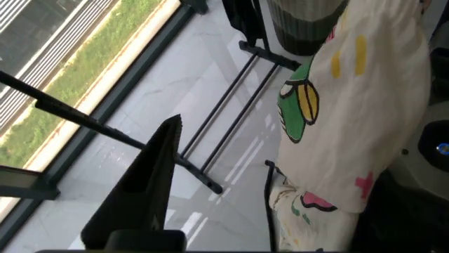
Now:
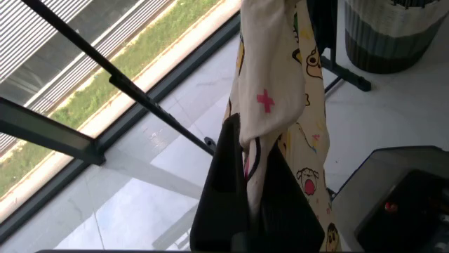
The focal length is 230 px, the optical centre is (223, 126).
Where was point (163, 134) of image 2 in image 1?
[118, 152]
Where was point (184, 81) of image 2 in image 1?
[130, 93]
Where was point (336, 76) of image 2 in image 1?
[273, 63]
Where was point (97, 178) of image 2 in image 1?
[53, 213]
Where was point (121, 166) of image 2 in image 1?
[78, 195]
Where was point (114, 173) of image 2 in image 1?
[71, 203]
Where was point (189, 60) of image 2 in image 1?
[131, 72]
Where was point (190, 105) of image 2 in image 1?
[141, 117]
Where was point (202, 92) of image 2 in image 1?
[151, 101]
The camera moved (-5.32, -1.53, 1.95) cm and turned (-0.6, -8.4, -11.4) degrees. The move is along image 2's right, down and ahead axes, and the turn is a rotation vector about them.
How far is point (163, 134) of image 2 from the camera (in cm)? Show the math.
Same point in image 1: (118, 152)
Lens distortion: small
With the camera's turn undone = (118, 152) rotated by (0.6, 8.4, 11.4) degrees = (154, 131)
Shift in x = 154 - 163 = -9 px, too small to triangulate
Estimated depth: about 116.4 cm
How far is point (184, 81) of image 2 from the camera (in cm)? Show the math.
Same point in image 1: (130, 93)
Lens distortion: small
With the camera's turn undone = (130, 93) rotated by (0.6, 8.4, 11.4) degrees = (175, 78)
Shift in x = 175 - 184 = -9 px, too small to triangulate
Estimated depth: about 126.9 cm
